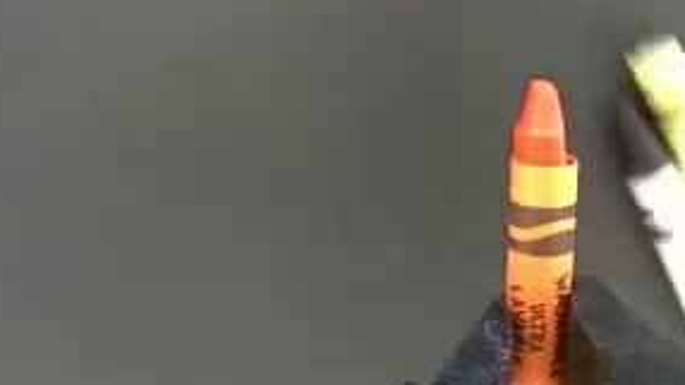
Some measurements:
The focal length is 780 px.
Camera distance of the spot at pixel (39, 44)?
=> 0.126 m.
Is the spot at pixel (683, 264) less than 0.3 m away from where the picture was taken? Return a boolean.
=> True
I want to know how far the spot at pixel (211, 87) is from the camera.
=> 0.126 m.
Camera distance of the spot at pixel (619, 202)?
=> 0.129 m.
